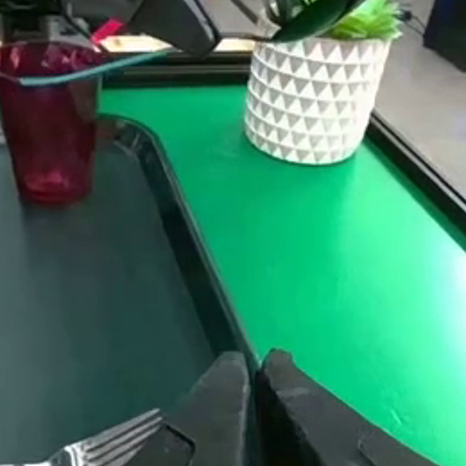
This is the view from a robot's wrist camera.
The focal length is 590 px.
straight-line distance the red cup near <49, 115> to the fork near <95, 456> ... 28.2cm
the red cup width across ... 7.7cm
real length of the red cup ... 13.1cm
